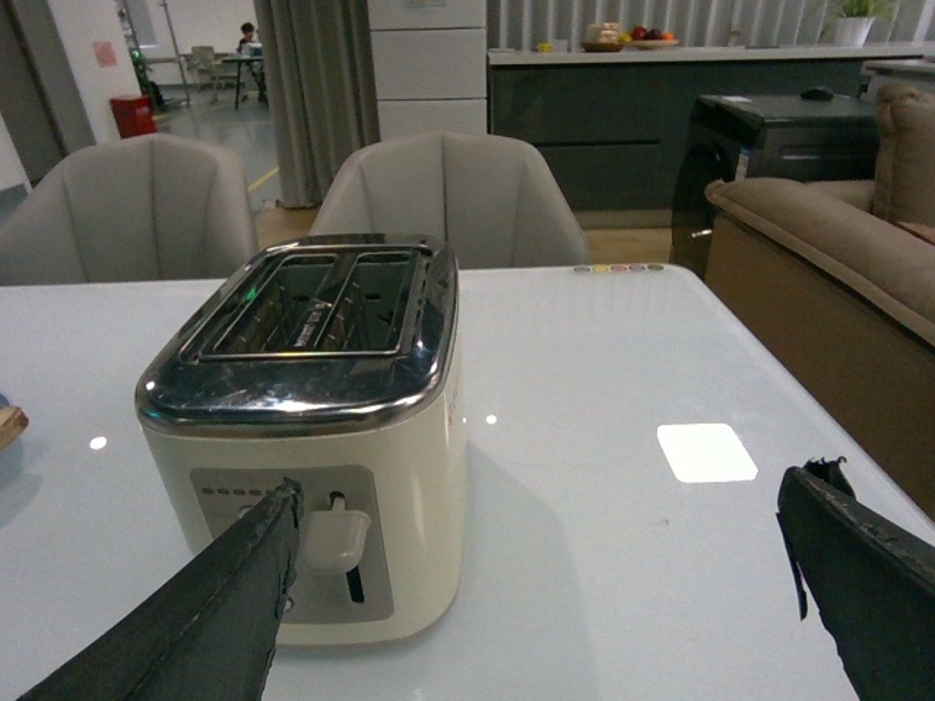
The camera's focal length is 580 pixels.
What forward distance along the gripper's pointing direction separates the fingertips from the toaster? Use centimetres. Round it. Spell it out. Twelve centimetres
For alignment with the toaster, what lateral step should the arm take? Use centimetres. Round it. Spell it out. Left: seven centimetres
